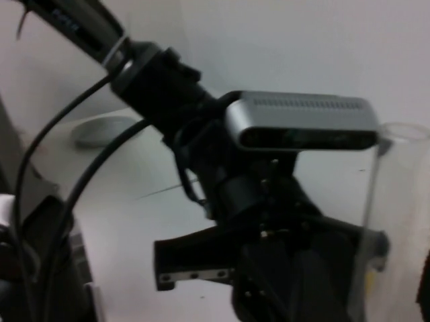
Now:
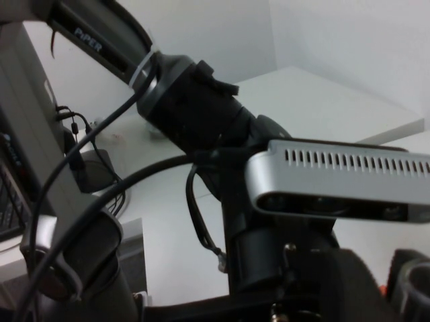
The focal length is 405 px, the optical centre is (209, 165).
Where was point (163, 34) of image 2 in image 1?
hidden
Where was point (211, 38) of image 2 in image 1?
hidden
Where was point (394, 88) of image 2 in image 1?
hidden
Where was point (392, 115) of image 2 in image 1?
hidden
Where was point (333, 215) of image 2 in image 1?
[297, 147]
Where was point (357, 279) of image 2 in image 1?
on the gripper
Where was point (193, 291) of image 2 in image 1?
[140, 278]
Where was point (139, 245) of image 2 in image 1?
[77, 244]
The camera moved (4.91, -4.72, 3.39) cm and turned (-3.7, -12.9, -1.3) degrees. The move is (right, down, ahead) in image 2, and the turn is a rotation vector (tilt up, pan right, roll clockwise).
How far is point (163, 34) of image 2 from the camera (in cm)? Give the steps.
Match in image 1: hidden, so can't triangulate
Depth by eye ~ 122.0 cm
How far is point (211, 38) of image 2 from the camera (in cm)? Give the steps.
Match in image 1: hidden, so can't triangulate
Depth by eye ~ 126.5 cm
